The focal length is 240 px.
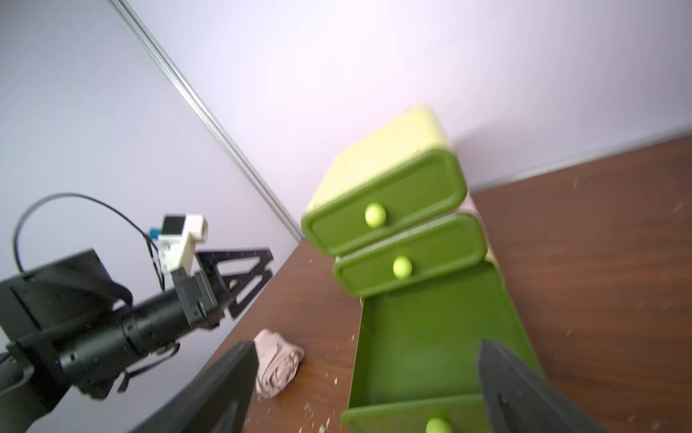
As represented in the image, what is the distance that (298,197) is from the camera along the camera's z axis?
864 millimetres

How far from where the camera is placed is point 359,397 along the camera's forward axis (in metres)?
0.288

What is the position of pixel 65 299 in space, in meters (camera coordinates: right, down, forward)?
(-0.272, 0.073, 0.230)

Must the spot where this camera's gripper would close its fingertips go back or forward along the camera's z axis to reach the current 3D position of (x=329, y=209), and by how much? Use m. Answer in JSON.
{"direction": "forward", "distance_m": 0.190}

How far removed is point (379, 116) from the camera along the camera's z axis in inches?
22.55

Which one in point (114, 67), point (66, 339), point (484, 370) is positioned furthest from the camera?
point (114, 67)

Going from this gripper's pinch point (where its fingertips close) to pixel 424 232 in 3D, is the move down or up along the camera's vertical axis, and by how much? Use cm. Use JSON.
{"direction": "up", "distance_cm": 3.4}

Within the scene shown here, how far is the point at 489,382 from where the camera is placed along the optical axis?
8.2 cm

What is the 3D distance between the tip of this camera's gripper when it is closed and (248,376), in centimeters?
4.2

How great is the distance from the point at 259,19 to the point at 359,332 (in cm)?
64.2

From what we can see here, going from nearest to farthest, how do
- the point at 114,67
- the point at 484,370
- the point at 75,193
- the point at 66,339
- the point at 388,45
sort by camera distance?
the point at 484,370 → the point at 66,339 → the point at 388,45 → the point at 75,193 → the point at 114,67

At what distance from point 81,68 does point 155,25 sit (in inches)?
8.53

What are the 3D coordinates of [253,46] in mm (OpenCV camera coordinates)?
(-239, -389, 592)

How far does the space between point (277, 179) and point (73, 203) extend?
1.609 ft

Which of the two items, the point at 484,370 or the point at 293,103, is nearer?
the point at 484,370

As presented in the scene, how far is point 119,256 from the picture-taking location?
58.6cm

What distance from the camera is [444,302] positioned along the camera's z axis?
0.338m

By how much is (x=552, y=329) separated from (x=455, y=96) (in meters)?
0.408

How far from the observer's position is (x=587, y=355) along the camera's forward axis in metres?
0.220

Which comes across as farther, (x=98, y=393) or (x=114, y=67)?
(x=114, y=67)

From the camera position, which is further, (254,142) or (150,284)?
(254,142)

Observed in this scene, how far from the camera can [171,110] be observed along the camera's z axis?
2.368 ft

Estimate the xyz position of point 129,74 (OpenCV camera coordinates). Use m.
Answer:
(-0.603, -0.362, 0.658)

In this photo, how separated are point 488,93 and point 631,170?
0.239 m

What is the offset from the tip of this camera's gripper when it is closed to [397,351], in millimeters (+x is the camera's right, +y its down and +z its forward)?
(62, 118, 230)

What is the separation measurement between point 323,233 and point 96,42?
816mm

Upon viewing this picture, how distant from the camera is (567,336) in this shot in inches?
9.38
